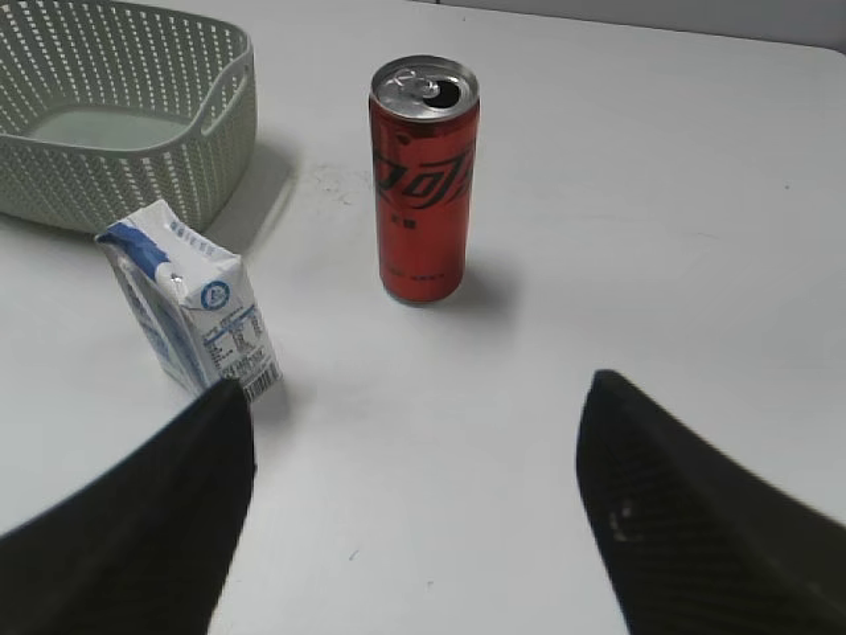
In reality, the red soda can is 5.1 cm wide.
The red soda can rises 14.1 cm from the table.
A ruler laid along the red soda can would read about 14.5 cm.
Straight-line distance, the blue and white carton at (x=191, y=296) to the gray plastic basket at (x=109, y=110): 31.5 cm.
